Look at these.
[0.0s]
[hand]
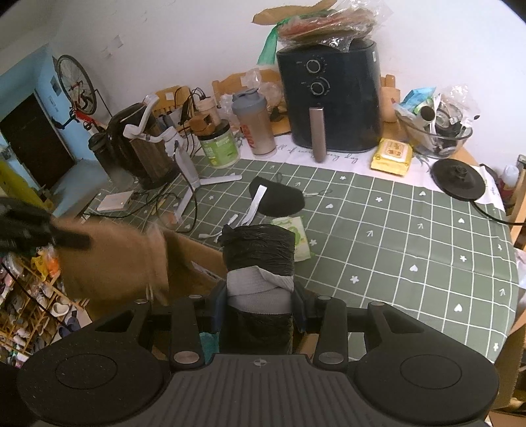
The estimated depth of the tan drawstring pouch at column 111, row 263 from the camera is 8.8 in.
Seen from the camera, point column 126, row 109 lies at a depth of 23.5 in.
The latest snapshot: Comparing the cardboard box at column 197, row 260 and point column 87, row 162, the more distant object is point column 87, row 162.
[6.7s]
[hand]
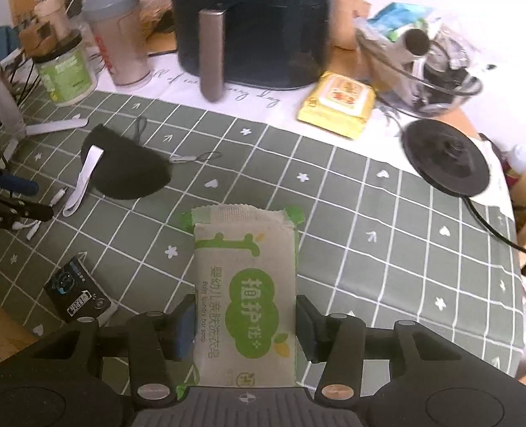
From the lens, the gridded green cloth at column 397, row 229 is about 13.5 in away.
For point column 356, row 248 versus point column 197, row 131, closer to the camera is point column 356, row 248.
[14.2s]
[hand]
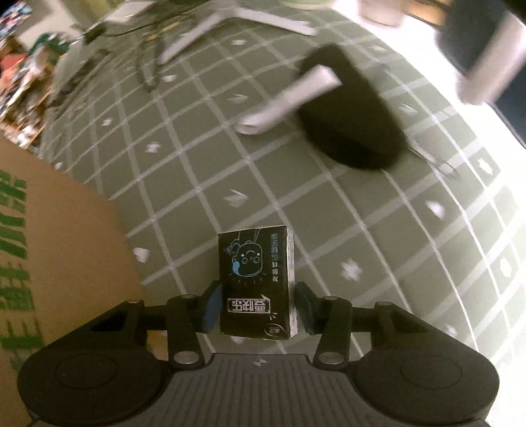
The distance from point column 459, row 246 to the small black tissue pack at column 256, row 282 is 7.1 in.
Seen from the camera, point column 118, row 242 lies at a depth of 7.6 in.
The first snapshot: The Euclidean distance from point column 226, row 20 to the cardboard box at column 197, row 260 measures 41.6 in.
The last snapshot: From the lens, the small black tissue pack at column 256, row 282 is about 5.1 in away.
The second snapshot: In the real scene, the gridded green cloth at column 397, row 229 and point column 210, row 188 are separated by 8.8 in, point to point.
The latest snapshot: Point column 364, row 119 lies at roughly 6.1 in from the camera.
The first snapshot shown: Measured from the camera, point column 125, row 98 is 58.7 in away.
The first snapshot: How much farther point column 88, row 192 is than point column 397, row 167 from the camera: 86.5 in.
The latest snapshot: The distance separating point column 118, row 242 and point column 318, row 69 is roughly 8.4 in.
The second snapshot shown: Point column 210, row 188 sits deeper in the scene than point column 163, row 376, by 12.0 in.
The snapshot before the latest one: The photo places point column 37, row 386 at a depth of 1.8 in.
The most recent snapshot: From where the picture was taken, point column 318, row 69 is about 5.7 in away.
